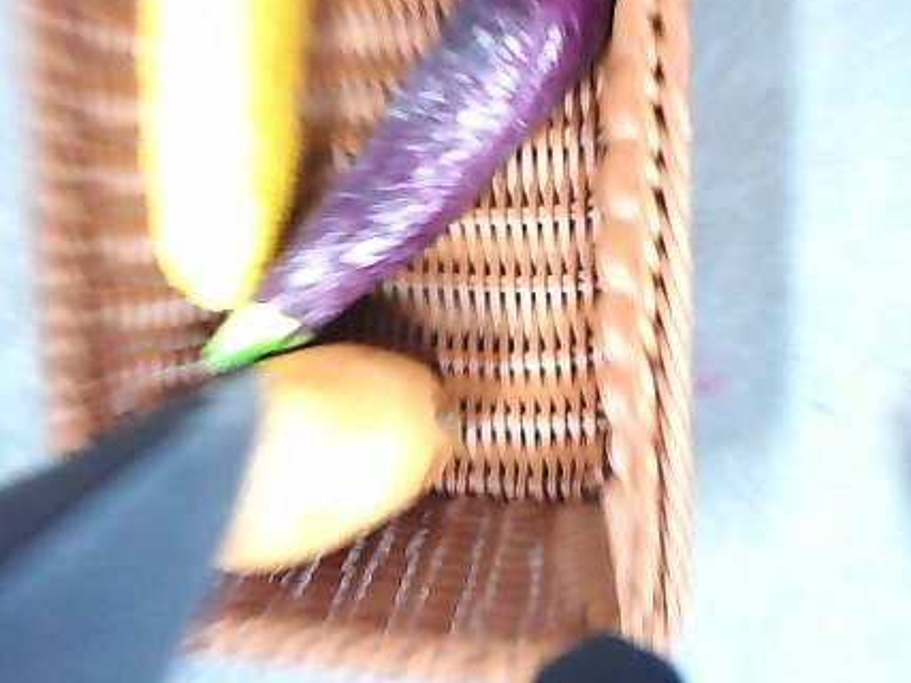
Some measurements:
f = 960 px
Operator: pointing at the orange-brown potato at x=333, y=451: required horizontal and vertical move
A rough figure will do.
Robot: left: 0.07 meters; down: 0.08 meters
Operator: Q: in the end effector's frame, how should the end effector translate to align with the yellow corn at x=218, y=58? A rough figure will do.
Robot: left: 0.10 meters; up: 0.01 meters
Operator: Please check if the fingers are aligned to the purple eggplant at x=440, y=133 within 0.02 meters. (yes/no)
Robot: no
